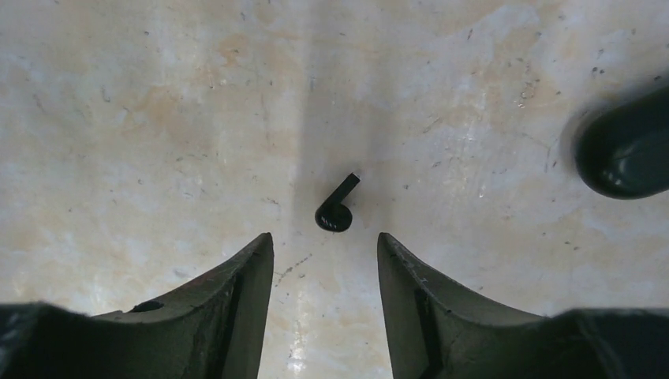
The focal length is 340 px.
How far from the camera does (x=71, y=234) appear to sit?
0.20m

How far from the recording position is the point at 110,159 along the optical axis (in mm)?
184

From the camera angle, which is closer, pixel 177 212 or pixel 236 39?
pixel 236 39

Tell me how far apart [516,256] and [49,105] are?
0.841 feet

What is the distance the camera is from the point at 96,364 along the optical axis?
0.133 ft

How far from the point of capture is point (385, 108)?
0.518 feet

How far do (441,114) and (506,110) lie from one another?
0.03m

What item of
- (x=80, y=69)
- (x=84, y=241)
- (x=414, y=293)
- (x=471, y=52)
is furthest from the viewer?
(x=84, y=241)

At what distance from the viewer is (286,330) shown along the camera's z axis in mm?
211

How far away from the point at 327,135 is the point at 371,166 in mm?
26

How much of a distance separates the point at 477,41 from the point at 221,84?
0.384 feet

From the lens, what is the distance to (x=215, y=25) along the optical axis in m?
0.15

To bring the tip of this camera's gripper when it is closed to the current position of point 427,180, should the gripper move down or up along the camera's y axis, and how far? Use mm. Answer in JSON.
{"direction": "up", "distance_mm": 26}

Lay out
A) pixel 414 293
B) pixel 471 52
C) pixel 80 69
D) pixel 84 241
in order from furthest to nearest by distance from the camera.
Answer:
pixel 84 241 > pixel 80 69 > pixel 471 52 > pixel 414 293

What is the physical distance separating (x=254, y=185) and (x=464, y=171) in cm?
10.6

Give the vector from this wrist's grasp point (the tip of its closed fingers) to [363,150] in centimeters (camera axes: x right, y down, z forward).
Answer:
(1.8, -4.1, 1.7)

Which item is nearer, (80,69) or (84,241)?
(80,69)

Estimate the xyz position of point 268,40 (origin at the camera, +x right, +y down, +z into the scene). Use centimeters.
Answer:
(-3.0, -6.8, 15.3)

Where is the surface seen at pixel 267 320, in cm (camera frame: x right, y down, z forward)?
(-4.1, 8.0, 21.0)

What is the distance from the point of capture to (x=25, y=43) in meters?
0.17

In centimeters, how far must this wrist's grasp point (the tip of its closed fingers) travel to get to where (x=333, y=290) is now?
6.0

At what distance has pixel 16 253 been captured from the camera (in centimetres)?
21.5

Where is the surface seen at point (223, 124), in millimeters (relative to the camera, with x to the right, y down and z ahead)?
(-55, -34, 169)

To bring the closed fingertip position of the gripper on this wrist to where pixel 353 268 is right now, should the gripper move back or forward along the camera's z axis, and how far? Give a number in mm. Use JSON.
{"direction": "forward", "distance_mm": 41}

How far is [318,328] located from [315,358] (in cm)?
2.4

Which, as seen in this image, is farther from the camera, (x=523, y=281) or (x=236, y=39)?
(x=523, y=281)

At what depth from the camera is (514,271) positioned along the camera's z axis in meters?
0.18
